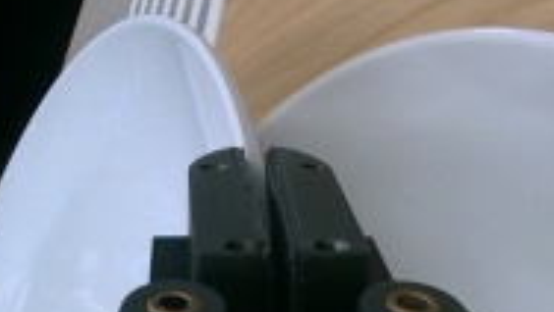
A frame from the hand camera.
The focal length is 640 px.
the spot at column 4, row 298 depth (from camera):
0.24 m.
the spot at column 549, row 42 observed depth:
0.12 m.
nearer to lens (the spot at column 328, row 136 / the spot at column 243, row 86):
The spot at column 328, row 136.
camera depth of the spot at column 517, row 16:
0.16 m.
sensor-to-spot at column 169, row 222 distance:
0.20 m.
